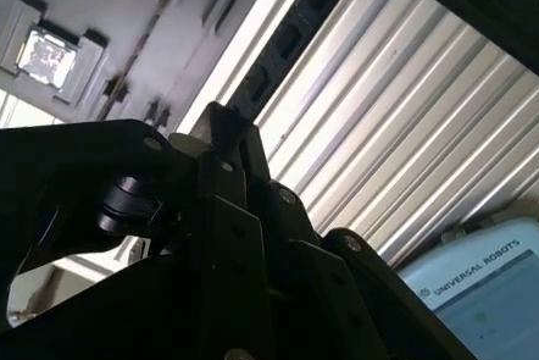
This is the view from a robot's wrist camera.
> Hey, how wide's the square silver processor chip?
3.5 cm
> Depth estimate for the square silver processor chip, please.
33.4 cm
